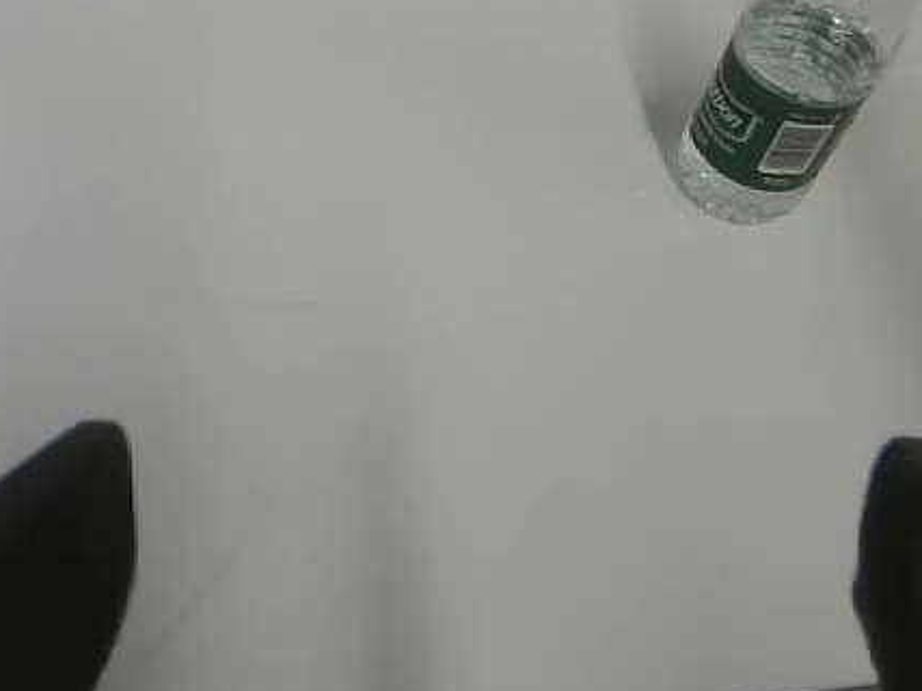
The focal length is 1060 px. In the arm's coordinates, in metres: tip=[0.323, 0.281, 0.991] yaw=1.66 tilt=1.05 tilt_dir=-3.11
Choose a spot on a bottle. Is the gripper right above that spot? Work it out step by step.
Bottle: at (815, 42)
Going straight down, the gripper lands: below the picture
Gap right in the picture ≈ 0.129 m
Gap up in the picture ≈ 0.243 m
Picture right, in the arm's axes = (cos(yaw), sin(yaw)) = (cos(1.66), sin(1.66)) = (-0.089, 0.996)
Picture up, in the arm's axes = (-sin(yaw), cos(yaw)) = (-0.996, -0.089)
Move = gap right · picture right + gap up · picture up = 0.129 · (-0.089, 0.996) + 0.243 · (-0.996, -0.089) = (-0.254, 0.107) m
Target = tip + move = (0.323, 0.281) + (-0.254, 0.107) = (0.069, 0.388) m
Length of the move = √((-0.254)² + 0.107²) = 0.276 m
Lined up (within 0.02 m)? 0.276 ≥ 0.02, so no
